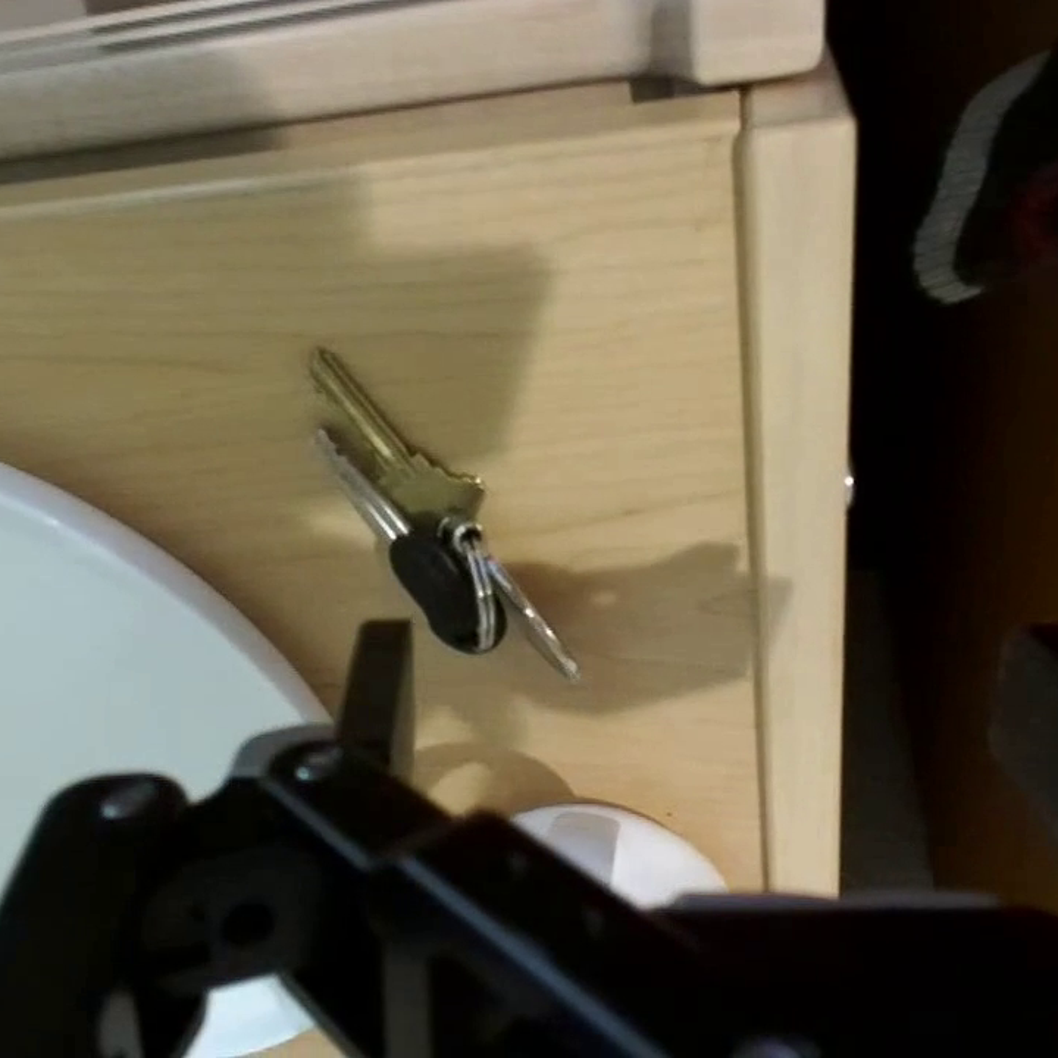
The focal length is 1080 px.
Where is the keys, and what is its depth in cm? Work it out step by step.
Location: (444, 545)
Edges: (335, 353), (502, 640)
Size in the image = √((502 − 335)² + (640 − 353)²) = 332 px
Physical size ≈ 7.4 cm
Distance from the camera = focal length × physical size ÷ size in the image = 1080 × 7.4 ÷ 332 = 24.1 cm
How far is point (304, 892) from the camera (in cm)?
11.4
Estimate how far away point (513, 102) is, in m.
0.200
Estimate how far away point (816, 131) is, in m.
0.180
